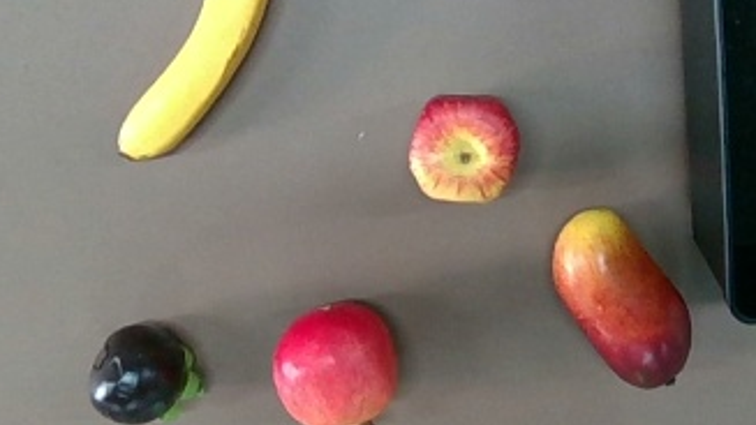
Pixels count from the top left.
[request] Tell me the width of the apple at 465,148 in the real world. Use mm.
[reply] Looks like 63 mm.
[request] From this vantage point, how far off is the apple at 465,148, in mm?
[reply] About 515 mm.
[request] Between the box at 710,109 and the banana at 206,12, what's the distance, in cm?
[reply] I'd say 29.4 cm.
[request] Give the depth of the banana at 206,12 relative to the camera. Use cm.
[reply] Looks like 52.8 cm.
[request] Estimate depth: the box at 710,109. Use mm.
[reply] Somewhere near 487 mm.
